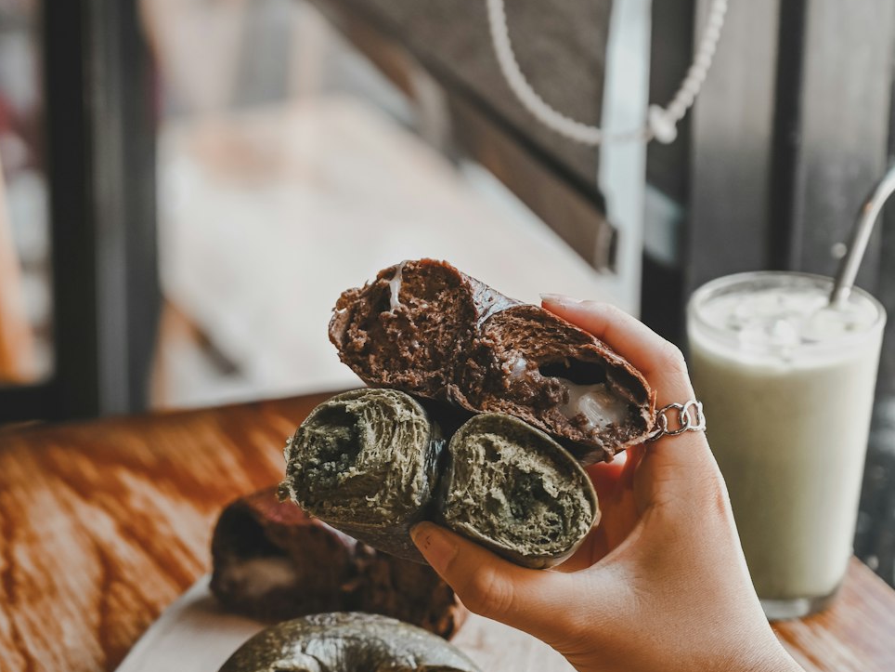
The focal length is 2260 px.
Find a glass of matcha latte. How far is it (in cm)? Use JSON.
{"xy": [786, 422], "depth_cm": 89.1}
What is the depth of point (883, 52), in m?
1.058
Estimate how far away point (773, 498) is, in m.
0.911
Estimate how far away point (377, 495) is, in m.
0.697
